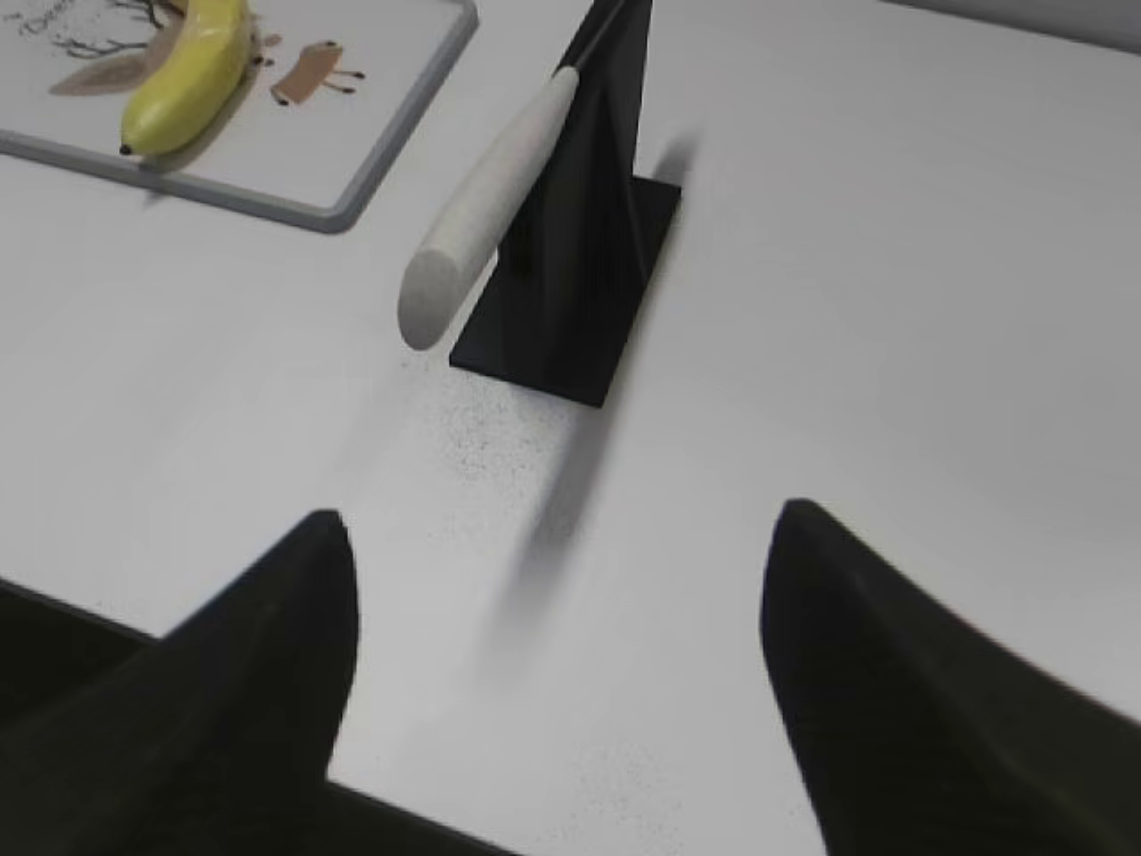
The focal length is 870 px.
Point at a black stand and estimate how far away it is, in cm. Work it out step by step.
Location: (557, 311)
Edges: (524, 386), (644, 65)
Size in pixels = √((644 - 524)² + (386 - 65)²) = 343 px
Actual size ≈ 16.5 cm
Depth = focal length × actual size / size in pixels = 870 × 16.5 / 343 = 41.9 cm
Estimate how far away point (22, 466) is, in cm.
38.6
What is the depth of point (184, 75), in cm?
48.4
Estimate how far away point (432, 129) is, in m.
0.519
